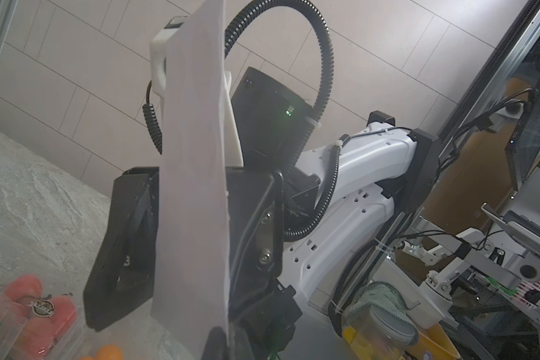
What direction, left or right, puts the gripper in line with the sticker @ <42, 307>? Tell me briefly. -> Going by the photo, left.
What's the approach-axis offset to the sticker @ <42, 307> from the fingertips (metres)? Tell me briefly. -> 0.176 metres more.
